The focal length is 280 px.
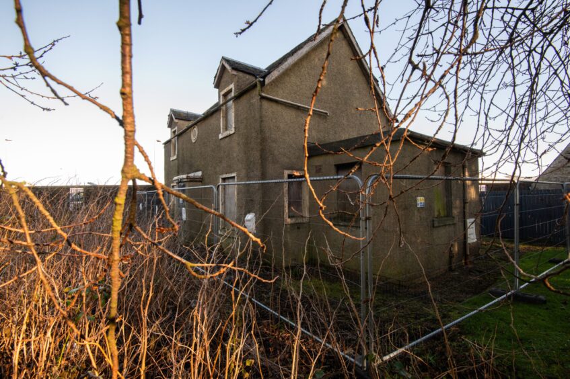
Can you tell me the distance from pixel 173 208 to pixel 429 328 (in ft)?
34.9

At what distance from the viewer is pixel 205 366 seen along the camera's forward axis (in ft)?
8.29

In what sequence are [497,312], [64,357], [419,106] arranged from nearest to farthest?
1. [419,106]
2. [64,357]
3. [497,312]

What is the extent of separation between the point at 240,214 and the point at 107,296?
5.99 meters

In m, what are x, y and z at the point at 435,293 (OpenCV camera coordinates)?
(3.06, 2.12, 5.66)

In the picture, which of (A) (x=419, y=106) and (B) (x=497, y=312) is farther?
(B) (x=497, y=312)

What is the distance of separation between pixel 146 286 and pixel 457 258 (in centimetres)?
755

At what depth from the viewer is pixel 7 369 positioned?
7.19 ft

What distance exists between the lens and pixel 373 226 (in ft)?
21.5

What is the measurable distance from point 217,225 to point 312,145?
13.1 feet

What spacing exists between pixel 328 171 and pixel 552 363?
5666 mm

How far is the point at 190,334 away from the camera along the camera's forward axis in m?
2.72

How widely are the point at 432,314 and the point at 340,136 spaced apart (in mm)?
7140

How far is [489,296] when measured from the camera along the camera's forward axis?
519 centimetres

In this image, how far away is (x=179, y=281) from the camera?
3.66 meters

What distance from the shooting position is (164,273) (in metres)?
3.14

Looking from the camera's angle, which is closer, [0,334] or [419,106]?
[419,106]

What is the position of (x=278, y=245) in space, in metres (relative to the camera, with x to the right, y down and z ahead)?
(-0.18, 1.54, 7.68)

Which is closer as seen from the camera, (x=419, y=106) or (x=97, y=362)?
(x=419, y=106)

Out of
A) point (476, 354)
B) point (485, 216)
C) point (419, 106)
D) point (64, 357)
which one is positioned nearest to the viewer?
point (419, 106)

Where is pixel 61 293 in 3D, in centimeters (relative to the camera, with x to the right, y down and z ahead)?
(-212, 99, 266)

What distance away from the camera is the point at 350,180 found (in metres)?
7.09

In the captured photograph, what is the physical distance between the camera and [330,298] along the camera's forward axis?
5.30 m
